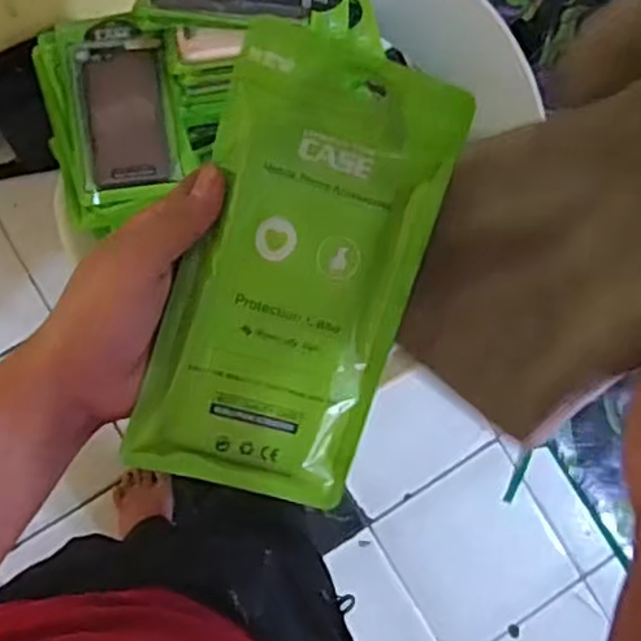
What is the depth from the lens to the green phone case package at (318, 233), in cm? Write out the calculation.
Edge pixels: (365, 44), (231, 490)
Actual span across the view: about 21.7 cm
Apparent span = sqrt((365 - 231)^2 + (490 - 44)^2) = 466 px
Focal length: about 790 px
Distance = focal length * actual span / apparent span = 790 * 21.7 / 466 = 36.8 cm
